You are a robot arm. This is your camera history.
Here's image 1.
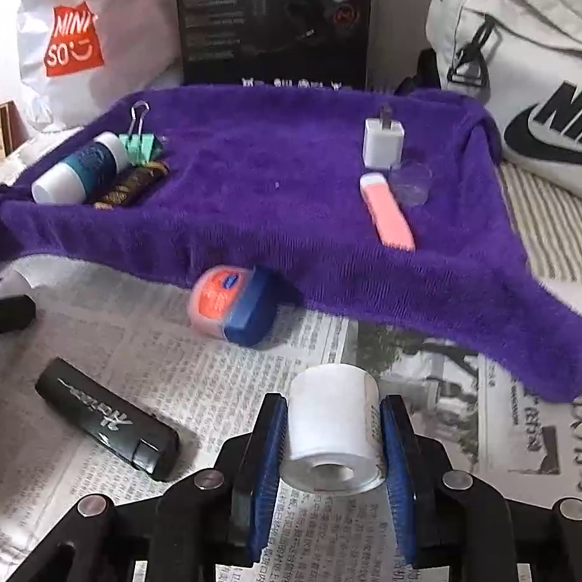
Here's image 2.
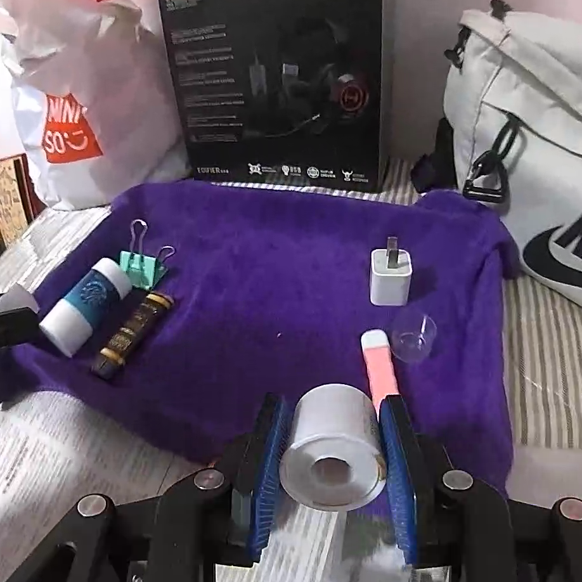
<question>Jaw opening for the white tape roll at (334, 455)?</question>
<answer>Approximately 0.025 meters.</answer>
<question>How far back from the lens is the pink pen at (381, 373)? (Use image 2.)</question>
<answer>It's about 0.215 meters away.</answer>
